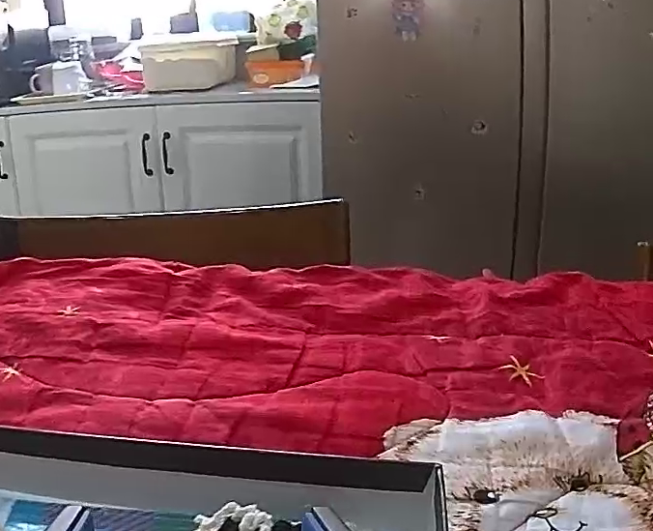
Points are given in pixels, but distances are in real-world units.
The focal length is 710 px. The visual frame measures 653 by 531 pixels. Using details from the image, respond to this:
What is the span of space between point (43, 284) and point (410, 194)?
943 millimetres

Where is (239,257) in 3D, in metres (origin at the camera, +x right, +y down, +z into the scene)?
(-0.098, -0.009, 0.808)

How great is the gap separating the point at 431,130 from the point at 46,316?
100.5cm

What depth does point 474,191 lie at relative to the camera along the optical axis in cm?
141.5

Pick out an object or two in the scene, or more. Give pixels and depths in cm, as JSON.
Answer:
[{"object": "shallow dark-rimmed box", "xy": [148, 450], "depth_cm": 32.5}]

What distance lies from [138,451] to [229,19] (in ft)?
6.30

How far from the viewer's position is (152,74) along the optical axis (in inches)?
73.26

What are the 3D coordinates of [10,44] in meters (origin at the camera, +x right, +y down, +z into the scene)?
(-0.893, -0.671, 1.895)

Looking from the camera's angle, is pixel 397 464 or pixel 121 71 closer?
pixel 397 464

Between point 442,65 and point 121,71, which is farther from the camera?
point 121,71

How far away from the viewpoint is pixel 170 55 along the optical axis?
1.84 meters

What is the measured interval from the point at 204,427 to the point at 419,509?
0.15 meters

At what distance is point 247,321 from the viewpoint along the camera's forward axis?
0.54m

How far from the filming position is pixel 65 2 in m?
2.22

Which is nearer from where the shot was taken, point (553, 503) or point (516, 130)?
point (553, 503)

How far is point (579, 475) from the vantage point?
361 mm

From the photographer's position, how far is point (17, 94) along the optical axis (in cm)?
195.2

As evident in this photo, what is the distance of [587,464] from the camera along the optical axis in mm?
367
